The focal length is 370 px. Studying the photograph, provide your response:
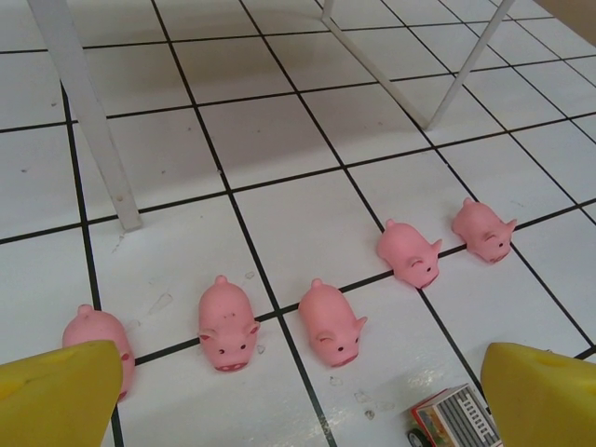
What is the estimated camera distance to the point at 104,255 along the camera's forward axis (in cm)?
23.3

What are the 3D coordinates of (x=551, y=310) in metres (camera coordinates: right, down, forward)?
(0.187, 0.062, 0.267)

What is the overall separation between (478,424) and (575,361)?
125 mm

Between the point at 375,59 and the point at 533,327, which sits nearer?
the point at 533,327

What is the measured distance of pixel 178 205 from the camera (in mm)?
263

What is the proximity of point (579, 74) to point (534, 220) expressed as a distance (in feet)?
1.009

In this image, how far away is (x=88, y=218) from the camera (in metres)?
0.245

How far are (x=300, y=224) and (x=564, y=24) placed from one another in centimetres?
59.8

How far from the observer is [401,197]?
304mm

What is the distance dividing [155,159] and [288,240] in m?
0.122

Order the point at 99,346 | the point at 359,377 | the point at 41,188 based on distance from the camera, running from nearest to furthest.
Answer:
the point at 99,346, the point at 359,377, the point at 41,188

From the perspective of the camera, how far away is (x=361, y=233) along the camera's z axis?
0.908 ft

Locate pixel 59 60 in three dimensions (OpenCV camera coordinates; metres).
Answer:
(-0.094, -0.066, 0.145)

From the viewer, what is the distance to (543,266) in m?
0.289

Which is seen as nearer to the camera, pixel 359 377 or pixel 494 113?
pixel 359 377

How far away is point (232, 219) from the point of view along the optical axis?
10.40 inches

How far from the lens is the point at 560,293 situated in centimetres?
27.7

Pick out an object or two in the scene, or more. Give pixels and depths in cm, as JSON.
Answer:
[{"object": "blocky toy", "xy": [456, 418], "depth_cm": 17.8}]
